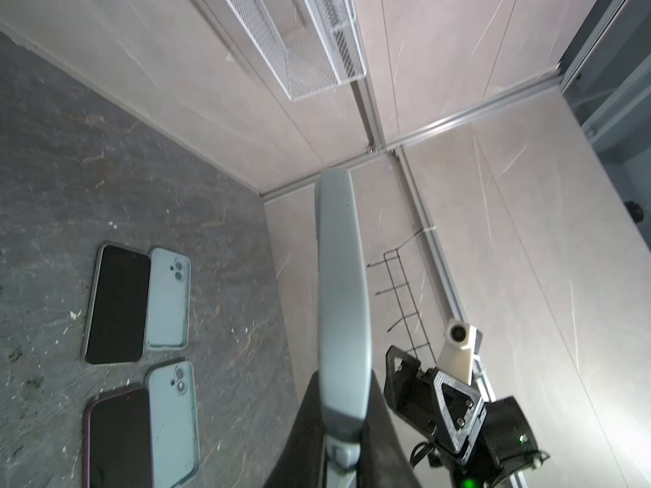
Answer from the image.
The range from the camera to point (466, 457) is 11.6 inches.
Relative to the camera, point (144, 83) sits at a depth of 19.4 inches.
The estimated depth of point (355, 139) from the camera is 31.1 inches.
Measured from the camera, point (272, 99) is 23.2 inches away.
